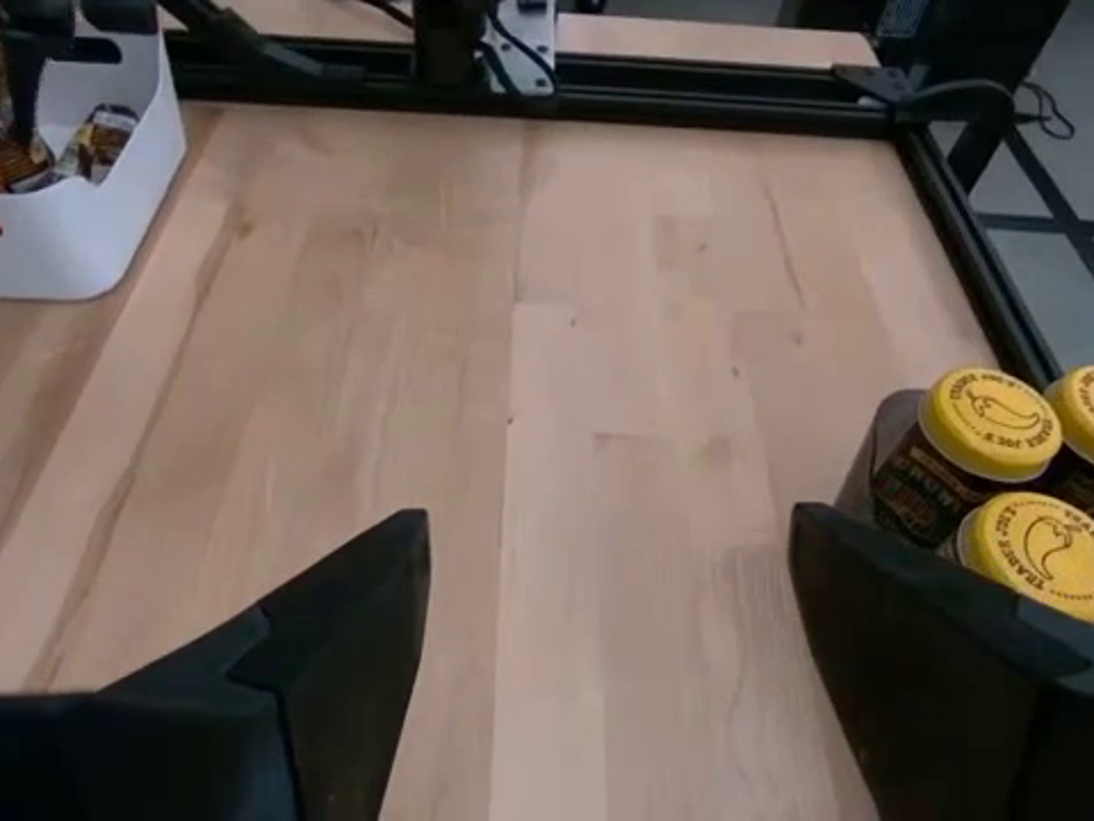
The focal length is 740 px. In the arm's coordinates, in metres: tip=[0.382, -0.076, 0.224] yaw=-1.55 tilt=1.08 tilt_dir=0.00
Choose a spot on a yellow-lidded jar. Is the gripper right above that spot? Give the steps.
Yellow-lidded jar: at (1029, 543)
Going straight down, the gripper lands: below the picture
Offset right in the picture ≈ 0.160 m
Offset up in the picture ≈ 0.072 m
Picture right, in the arm's axes = (cos(yaw), sin(yaw)) = (cos(-1.55), sin(-1.55)) = (0.021, -1.000)
Picture up, in the arm's axes = (-sin(yaw), cos(yaw)) = (1.000, 0.021)
Move = offset right × picture right + offset up × picture up = 0.160 × (0.021, -1.000) + 0.072 × (1.000, 0.021) = (0.075, -0.158) m
Goal = tip + move = (0.382, -0.076) + (0.075, -0.158) = (0.457, -0.234) m
Distance to move = √(0.075² + (-0.158)²) = 0.175 m
Lined up (within 0.02 m)? 0.175 ≥ 0.02, so no
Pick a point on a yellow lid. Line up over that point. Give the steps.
Yellow lid: at (990, 423)
Going straight down, the gripper lands: below the picture
Offset right in the picture ≈ 0.167 m
Offset up in the picture ≈ 0.124 m
Picture right, in the arm's axes = (cos(yaw), sin(yaw)) = (cos(-1.55), sin(-1.55)) = (0.021, -1.000)
Picture up, in the arm's axes = (-sin(yaw), cos(yaw)) = (1.000, 0.021)
Move = offset right × picture right + offset up × picture up = 0.167 × (0.021, -1.000) + 0.124 × (1.000, 0.021) = (0.128, -0.164) m
Goal = tip + move = (0.382, -0.076) + (0.128, -0.164) = (0.510, -0.240) m
Distance to move = √(0.128² + (-0.164)²) = 0.208 m
Lined up before moving (within 0.02 m)? 0.208 ≥ 0.02, so no
